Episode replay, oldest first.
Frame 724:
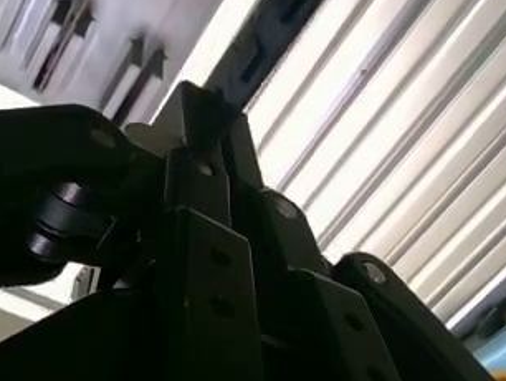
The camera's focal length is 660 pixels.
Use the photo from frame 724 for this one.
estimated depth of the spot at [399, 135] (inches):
13
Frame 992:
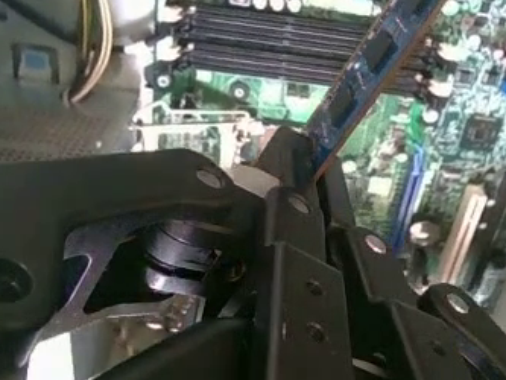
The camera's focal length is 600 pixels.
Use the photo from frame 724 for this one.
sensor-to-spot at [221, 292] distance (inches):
3
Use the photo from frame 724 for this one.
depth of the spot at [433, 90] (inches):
12
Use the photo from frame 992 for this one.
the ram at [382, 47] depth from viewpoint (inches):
5
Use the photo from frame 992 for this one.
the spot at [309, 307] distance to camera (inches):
3
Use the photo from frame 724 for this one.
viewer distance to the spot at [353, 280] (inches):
5
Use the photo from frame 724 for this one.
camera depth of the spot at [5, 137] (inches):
4
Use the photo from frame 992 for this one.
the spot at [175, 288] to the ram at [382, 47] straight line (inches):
3
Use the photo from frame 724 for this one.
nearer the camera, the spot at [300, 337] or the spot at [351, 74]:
spot at [300, 337]
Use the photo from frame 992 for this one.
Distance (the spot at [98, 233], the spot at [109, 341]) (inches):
11
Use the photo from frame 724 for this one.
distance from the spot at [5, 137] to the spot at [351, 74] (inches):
9
